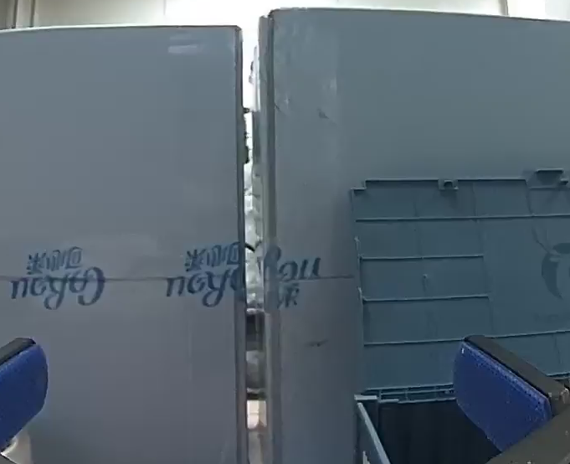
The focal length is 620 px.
(1) depth of the spot at x=362, y=364
Solution: 25.0 centimetres
(2) I'm checking: the spot at x=554, y=110 further than 80 centimetres from the camera? Write 1 for yes and 0 for no.
Solution: 0
(3) which of the spot at x=376, y=333 and the spot at x=135, y=396 does the camera see from farther away
Solution: the spot at x=135, y=396
(4) Between the spot at x=554, y=110 and the spot at x=376, y=333, how far is it?
Solution: 16.2 centimetres
(5) Which is closest to the camera between the spot at x=500, y=246 and the spot at x=144, y=116?
Solution: the spot at x=500, y=246
